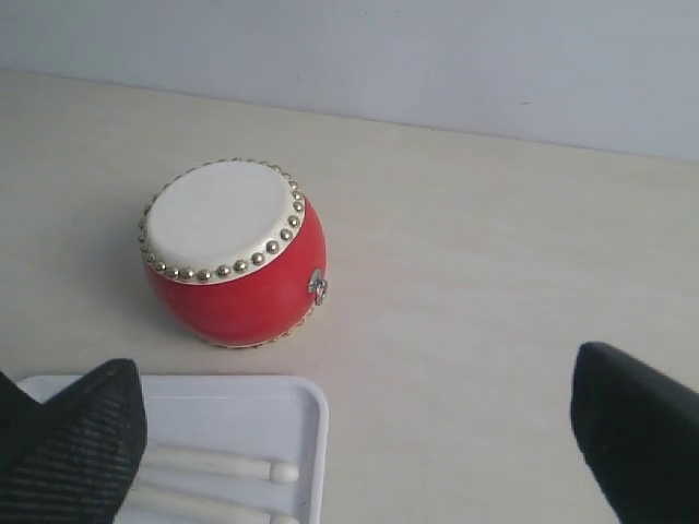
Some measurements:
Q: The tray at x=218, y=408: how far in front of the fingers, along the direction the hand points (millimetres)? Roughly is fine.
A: 234mm
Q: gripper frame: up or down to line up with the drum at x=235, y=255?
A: Down
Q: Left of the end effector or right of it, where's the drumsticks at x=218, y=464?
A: Left
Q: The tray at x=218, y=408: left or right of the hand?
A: Left
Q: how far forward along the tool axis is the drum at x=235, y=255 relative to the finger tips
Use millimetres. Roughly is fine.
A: 237mm
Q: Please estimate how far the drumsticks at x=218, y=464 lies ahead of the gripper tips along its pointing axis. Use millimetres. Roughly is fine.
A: 199mm
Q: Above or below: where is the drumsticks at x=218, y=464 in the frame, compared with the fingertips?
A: Below
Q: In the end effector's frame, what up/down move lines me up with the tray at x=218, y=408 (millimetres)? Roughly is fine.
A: Down by 185mm
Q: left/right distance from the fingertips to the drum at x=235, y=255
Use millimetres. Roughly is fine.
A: Left by 75mm
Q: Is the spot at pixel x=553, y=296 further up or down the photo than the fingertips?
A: Up
